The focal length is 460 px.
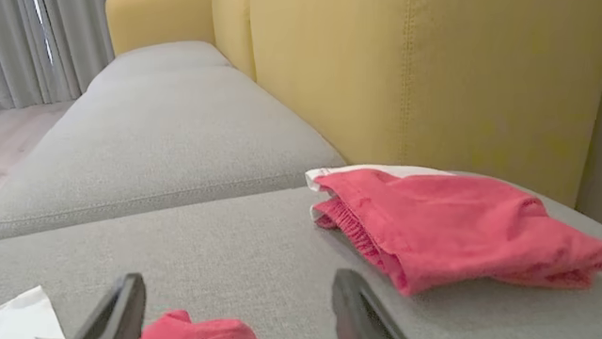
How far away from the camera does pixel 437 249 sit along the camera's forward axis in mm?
294

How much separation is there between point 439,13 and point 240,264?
41.6cm

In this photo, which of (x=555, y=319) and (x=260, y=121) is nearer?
(x=555, y=319)

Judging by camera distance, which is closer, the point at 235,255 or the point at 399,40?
the point at 235,255

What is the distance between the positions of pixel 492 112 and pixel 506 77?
4.3 centimetres

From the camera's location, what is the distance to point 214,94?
3.591 ft

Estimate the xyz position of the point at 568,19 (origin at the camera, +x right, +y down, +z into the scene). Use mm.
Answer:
(317, -176, 637)

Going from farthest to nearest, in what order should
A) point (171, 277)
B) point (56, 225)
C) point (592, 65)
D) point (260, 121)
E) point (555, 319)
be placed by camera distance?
1. point (260, 121)
2. point (592, 65)
3. point (56, 225)
4. point (171, 277)
5. point (555, 319)

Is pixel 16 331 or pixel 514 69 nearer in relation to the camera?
pixel 16 331

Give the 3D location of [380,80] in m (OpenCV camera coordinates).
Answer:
(0.102, -0.115, 0.669)

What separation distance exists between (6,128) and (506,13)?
290.3 cm

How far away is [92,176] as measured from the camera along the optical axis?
2.145ft

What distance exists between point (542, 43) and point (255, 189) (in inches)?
15.63

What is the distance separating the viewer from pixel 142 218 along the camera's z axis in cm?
45.5

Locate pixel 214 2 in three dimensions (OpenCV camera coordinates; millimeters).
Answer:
(-445, -839, 2484)

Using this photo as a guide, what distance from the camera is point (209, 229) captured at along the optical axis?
1.340 feet

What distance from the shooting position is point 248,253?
35.6cm

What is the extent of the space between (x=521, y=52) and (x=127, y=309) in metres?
0.646

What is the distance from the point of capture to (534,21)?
24.61 inches

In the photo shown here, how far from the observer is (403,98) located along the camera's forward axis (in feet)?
2.121

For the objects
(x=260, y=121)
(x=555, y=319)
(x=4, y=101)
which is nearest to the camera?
(x=555, y=319)

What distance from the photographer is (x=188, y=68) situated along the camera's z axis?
1.557m

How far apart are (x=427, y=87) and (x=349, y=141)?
173 millimetres
